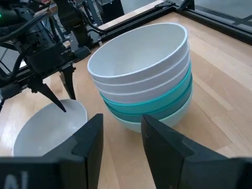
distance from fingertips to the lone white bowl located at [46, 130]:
29.5 cm.
